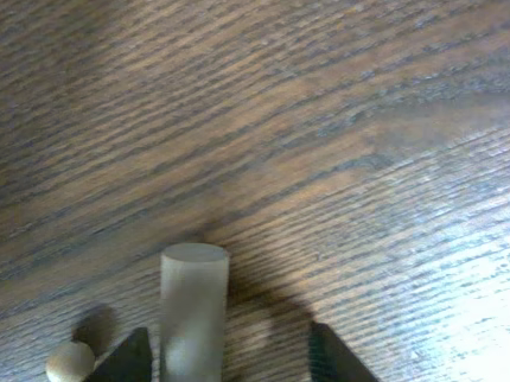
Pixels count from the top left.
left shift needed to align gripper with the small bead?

Yes.

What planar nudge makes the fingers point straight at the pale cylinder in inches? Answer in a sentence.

Adjust 0.2 inches left and 0.4 inches up.

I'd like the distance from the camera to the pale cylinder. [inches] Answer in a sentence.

The camera is 3.4 inches from the pale cylinder.

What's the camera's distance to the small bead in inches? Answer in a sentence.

I'd say 3.9 inches.

